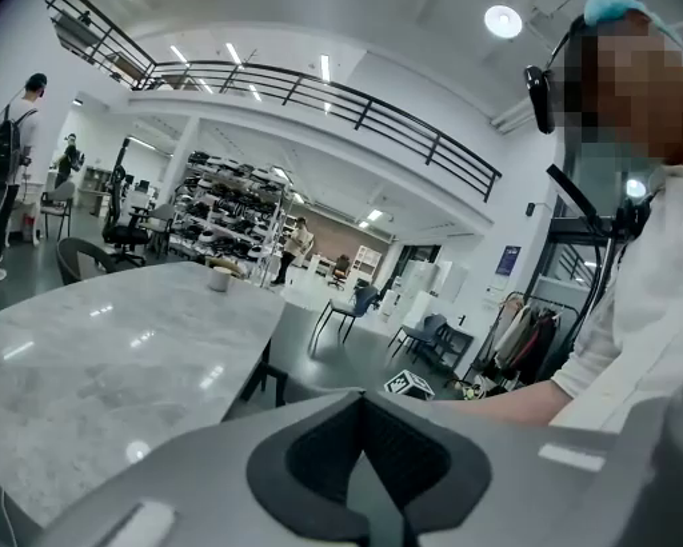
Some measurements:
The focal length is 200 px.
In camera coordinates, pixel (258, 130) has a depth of 2.63 meters.
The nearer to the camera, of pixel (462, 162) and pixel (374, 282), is pixel (462, 162).
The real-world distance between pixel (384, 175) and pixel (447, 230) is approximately 2.16 meters.
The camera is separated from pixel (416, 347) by 3.00 meters.
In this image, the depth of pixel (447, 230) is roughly 4.00 meters.
